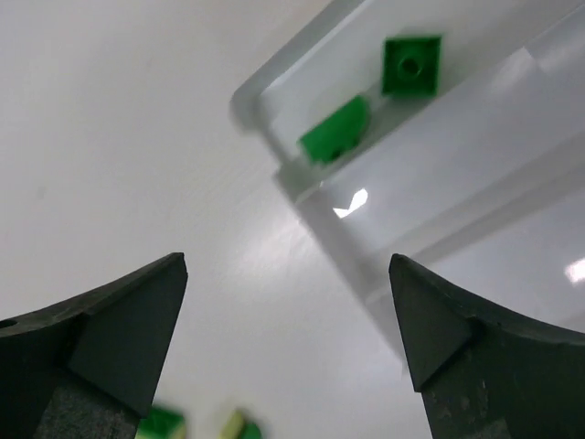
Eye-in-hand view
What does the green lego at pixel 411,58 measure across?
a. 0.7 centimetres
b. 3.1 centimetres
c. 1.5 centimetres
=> b
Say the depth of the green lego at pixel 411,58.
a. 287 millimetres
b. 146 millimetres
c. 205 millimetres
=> c
